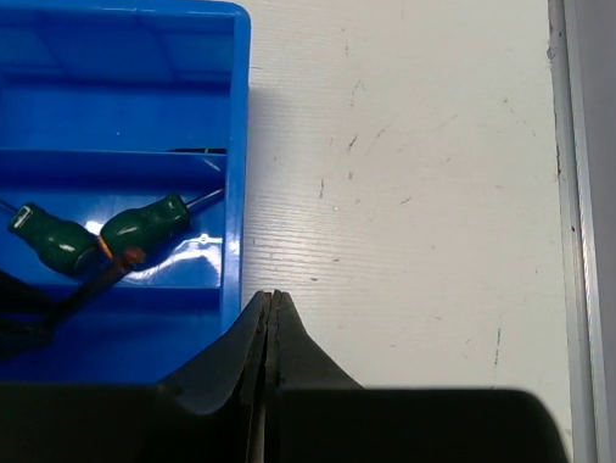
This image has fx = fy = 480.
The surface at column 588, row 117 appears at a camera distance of 0.407 meters.
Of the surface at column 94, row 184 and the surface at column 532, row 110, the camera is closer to the surface at column 94, row 184.
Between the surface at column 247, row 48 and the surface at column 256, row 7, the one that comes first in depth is the surface at column 247, row 48.
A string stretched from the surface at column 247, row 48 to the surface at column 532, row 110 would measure 0.240 meters.
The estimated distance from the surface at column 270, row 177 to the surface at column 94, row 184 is 0.128 meters.
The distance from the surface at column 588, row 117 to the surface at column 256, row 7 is 0.290 meters.
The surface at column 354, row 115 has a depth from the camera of 0.376 meters.
